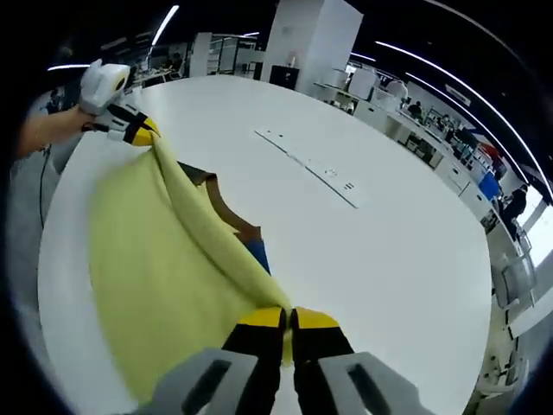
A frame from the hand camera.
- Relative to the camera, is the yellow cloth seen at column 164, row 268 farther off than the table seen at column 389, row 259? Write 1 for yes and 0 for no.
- 0
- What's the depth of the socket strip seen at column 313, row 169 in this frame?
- Roughly 0.315 m.
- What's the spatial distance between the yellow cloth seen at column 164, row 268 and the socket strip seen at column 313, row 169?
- Roughly 0.276 m.
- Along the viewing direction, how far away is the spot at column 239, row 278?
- Roughly 0.144 m.
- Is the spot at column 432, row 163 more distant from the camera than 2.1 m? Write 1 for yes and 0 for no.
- 1
